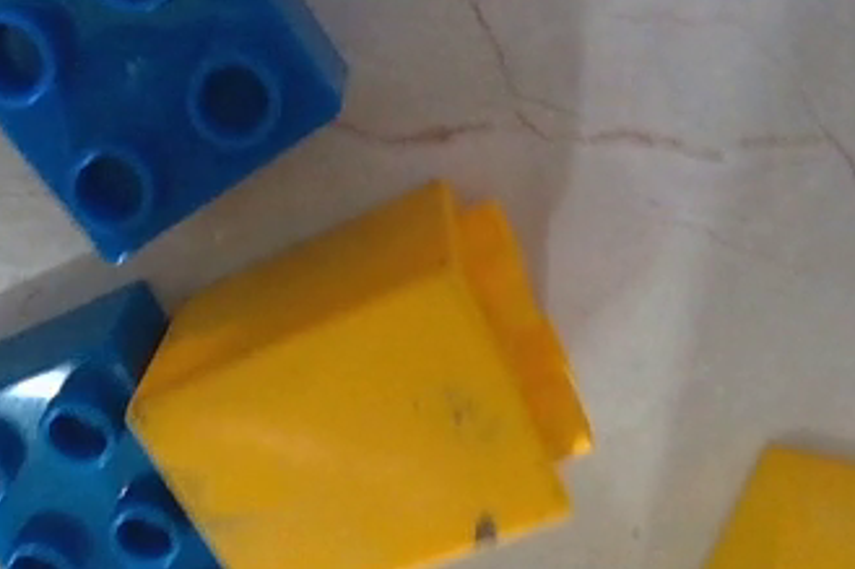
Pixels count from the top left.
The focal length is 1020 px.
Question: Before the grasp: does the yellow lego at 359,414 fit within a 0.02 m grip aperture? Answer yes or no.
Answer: No.

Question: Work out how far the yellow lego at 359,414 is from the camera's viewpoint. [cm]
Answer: 10.5 cm.

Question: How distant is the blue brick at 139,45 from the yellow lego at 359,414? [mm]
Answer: 43 mm.

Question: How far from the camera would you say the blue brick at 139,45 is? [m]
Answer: 0.102 m.

